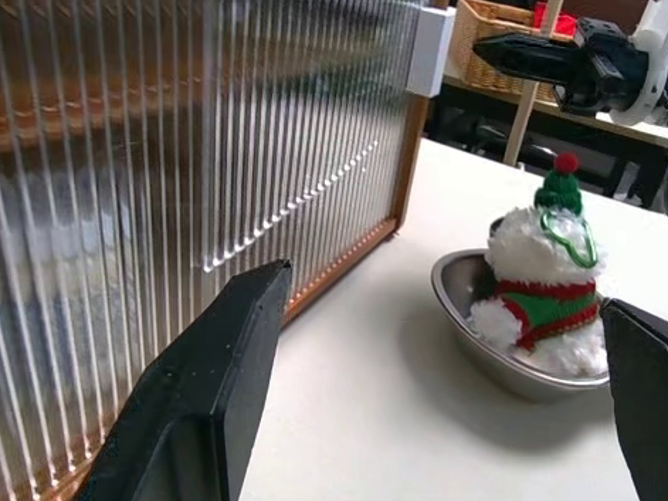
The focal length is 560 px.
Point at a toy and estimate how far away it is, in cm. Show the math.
Location: (542, 274)
Opposite edges: (491, 272), (602, 268)
Span in pixels = √((602 − 491)² + (272 − 268)²) = 111 px
True span ≈ 6.6 cm
Depth = focal length × true span / span in pixels = 560 × 6.6 / 111 = 33.3 cm
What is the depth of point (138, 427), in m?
0.065
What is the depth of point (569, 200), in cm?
33.5
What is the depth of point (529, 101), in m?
0.918
